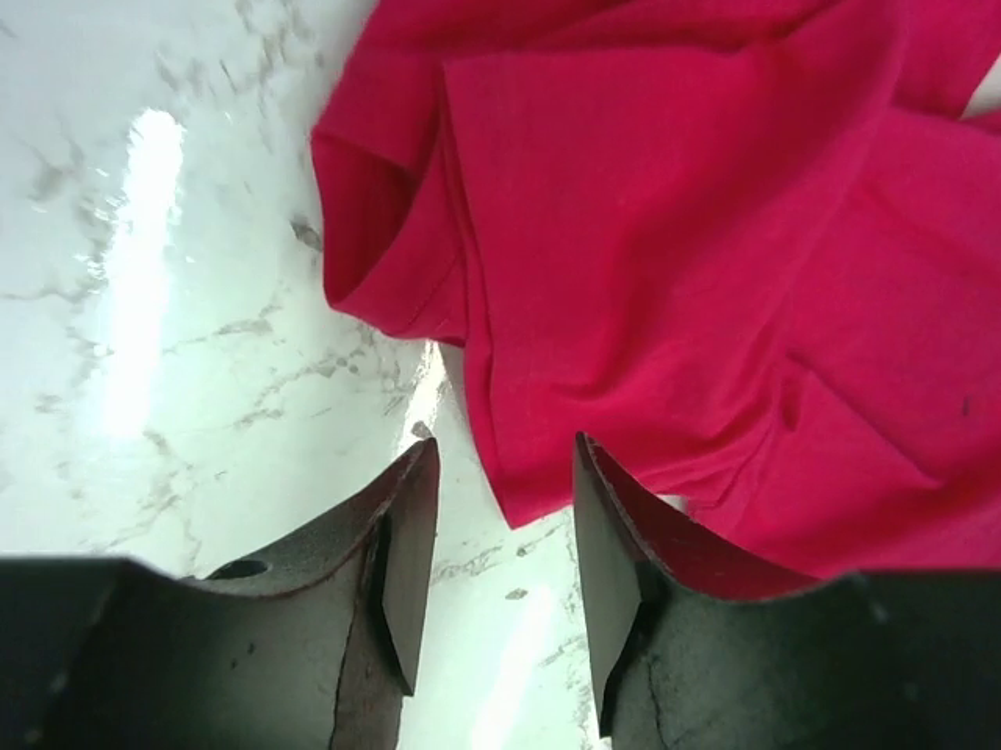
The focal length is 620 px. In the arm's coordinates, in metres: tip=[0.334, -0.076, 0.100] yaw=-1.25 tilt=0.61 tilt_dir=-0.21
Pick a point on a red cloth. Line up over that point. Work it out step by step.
Red cloth: at (696, 225)
Spot straight below the gripper: (423, 346)
Error right in the image ≈ 0.092 m
Error up in the image ≈ 0.044 m
Image right, in the arm's axes = (cos(yaw), sin(yaw)) = (cos(-1.25), sin(-1.25)) = (0.315, -0.949)
Image up, in the arm's axes = (-sin(yaw), cos(yaw)) = (0.949, 0.315)
Move = error right × image right + error up × image up = 0.092 × (0.315, -0.949) + 0.044 × (0.949, 0.315) = (0.071, -0.073) m
New position = tip + move = (0.334, -0.076) + (0.071, -0.073) = (0.405, -0.149) m
Distance to move = √(0.071² + (-0.073)²) = 0.102 m
Lined up to begin with (within 0.02 m)? 0.102 ≥ 0.02, so no
